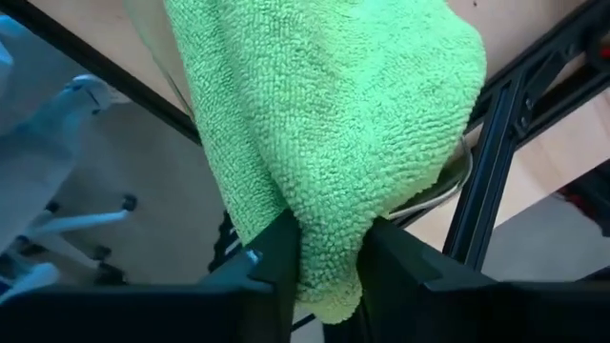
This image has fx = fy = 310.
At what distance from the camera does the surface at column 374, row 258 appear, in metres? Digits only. 0.083
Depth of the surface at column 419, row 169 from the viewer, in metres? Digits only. 0.095
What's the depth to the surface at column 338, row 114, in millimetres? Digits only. 104
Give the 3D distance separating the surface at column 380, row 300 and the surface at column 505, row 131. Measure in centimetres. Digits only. 22.5
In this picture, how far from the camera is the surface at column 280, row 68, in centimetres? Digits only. 10.4
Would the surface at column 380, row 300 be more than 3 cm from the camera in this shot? Yes
